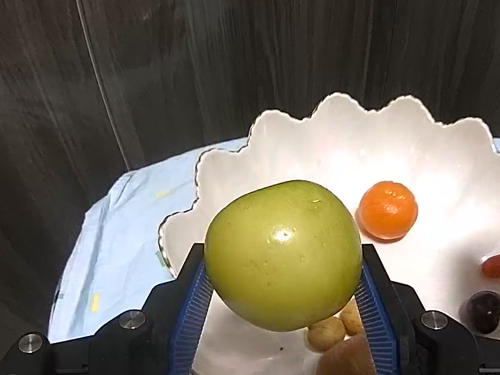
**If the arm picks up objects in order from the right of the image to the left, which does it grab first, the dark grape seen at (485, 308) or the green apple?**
the dark grape

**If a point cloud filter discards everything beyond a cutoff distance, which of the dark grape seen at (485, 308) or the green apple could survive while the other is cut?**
the green apple

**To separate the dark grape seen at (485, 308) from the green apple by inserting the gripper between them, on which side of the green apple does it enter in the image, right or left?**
right

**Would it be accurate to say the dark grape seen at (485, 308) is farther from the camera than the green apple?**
yes

